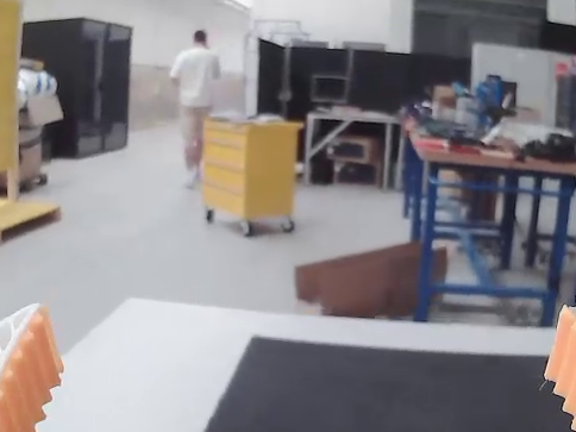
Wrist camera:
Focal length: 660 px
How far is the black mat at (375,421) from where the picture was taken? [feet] 2.5
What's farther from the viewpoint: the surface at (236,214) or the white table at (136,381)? surface at (236,214)
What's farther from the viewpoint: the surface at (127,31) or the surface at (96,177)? surface at (127,31)
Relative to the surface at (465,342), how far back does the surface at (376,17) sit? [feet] 22.4
